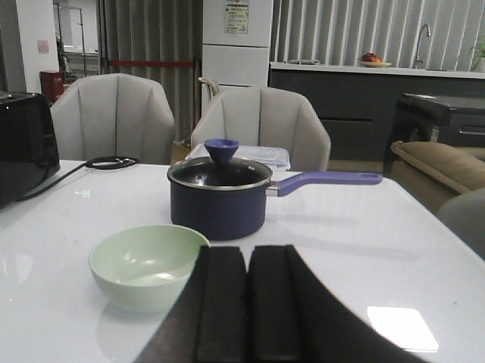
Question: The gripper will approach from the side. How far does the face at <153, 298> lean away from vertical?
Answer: 17°.

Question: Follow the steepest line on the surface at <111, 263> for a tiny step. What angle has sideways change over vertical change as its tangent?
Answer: 17°.

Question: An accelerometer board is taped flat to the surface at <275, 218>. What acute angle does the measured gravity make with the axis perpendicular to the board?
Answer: 0°.

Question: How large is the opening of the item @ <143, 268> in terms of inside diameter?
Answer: 5.1 inches.

